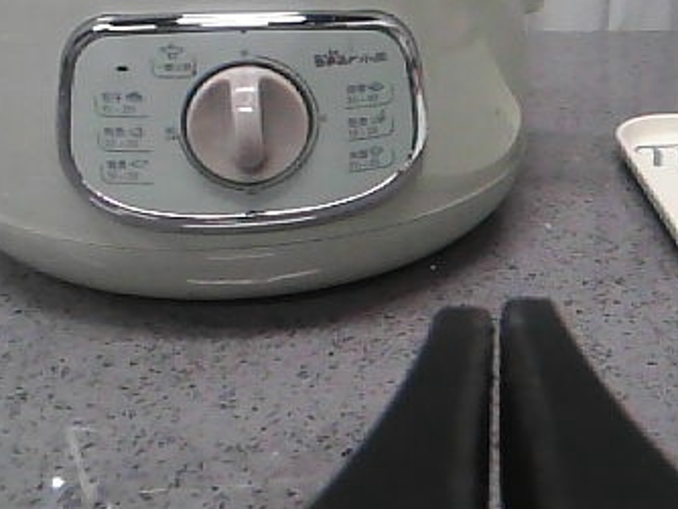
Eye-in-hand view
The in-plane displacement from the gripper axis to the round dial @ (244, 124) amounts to 7cm left and 5cm down.
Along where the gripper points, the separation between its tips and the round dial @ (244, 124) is 19cm.
